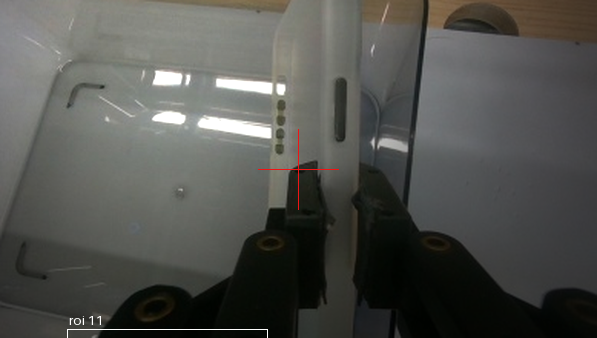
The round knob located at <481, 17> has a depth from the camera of 23.1 centimeters.
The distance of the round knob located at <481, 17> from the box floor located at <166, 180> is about 23.9 centimeters.
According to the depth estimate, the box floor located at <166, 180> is 20.7 centimeters from the camera.
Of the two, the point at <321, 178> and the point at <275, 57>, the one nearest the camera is the point at <321, 178>.
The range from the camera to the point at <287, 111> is 19.8 centimeters.
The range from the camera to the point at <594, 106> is 19.2 centimeters.
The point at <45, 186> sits 21.4 centimeters from the camera.
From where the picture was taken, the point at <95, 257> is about 20.1 centimeters away.
